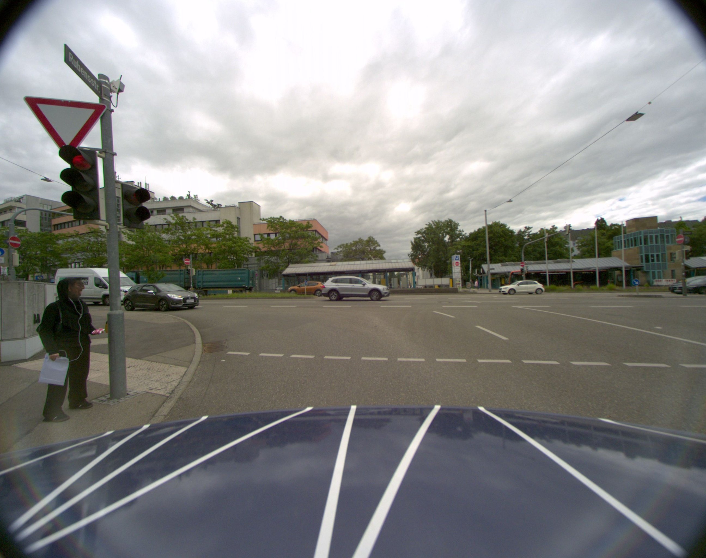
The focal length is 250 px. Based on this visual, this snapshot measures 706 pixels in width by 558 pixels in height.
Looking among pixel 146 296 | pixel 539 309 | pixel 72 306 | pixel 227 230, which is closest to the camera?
pixel 72 306

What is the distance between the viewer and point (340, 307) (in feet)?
45.0

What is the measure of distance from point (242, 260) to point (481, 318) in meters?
41.3

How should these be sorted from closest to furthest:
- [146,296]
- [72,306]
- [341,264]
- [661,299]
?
[72,306] → [146,296] → [661,299] → [341,264]

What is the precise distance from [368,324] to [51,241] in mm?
71003

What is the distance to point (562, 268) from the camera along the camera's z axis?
39035 mm

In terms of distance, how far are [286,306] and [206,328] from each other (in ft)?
20.3

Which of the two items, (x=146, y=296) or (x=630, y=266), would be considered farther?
(x=630, y=266)

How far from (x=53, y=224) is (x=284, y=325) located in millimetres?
102069

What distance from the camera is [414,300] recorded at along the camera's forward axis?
53.7 feet

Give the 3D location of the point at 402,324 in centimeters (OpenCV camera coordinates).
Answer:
(156, 137, 805)

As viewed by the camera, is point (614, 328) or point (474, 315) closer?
point (614, 328)

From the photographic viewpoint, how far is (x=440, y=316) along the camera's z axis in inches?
354

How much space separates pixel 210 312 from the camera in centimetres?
1234

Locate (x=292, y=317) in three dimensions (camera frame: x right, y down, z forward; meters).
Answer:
(-2.58, 1.47, 10.36)

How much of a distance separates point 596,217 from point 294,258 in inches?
3423

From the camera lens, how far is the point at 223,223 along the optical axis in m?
45.2

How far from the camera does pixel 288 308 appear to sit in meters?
13.2

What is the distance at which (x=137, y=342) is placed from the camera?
6284 mm

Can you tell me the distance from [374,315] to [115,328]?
760 cm

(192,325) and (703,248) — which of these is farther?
(703,248)

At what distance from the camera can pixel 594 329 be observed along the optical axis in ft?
20.8

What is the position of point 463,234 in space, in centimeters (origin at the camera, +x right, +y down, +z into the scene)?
(3105, -1326, 7063)
